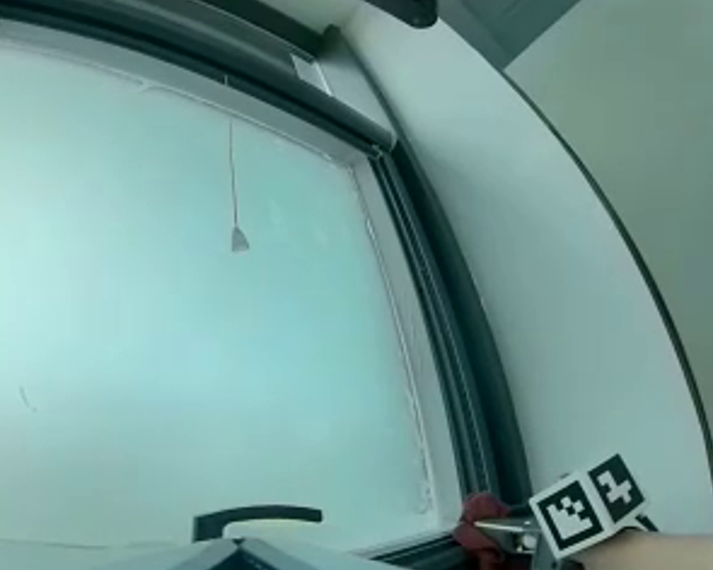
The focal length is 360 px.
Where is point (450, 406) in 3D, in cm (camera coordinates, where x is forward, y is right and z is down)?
(55.4, 14.9, 17.8)

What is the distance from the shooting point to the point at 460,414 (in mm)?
543

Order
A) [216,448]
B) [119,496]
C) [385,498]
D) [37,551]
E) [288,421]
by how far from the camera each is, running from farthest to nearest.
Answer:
[385,498], [288,421], [216,448], [119,496], [37,551]

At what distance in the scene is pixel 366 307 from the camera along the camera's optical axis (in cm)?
62.1

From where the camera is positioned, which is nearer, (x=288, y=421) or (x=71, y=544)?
(x=71, y=544)

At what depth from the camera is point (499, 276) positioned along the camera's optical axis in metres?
0.663

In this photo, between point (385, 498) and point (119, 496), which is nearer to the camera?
point (119, 496)

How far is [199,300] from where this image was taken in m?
0.392

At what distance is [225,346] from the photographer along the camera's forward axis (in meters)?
0.386

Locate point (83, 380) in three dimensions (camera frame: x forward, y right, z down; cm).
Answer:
(25.3, -23.7, 7.8)

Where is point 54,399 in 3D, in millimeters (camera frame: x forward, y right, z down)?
(225, -250, 89)

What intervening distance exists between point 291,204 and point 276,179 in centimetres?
5.5

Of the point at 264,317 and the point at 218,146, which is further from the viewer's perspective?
the point at 218,146

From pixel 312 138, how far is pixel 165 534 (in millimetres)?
734

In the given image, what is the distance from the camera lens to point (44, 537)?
163 mm

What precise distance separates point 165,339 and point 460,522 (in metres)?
0.428

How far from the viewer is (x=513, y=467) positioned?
1.653 ft

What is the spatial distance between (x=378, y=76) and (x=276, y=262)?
745 mm

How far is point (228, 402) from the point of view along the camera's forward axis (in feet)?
1.150

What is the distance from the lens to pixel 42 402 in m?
0.216

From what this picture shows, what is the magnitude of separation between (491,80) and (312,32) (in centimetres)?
72.4

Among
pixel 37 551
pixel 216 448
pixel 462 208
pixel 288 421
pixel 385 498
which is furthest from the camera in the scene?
pixel 462 208

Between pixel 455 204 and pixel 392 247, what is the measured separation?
0.517ft
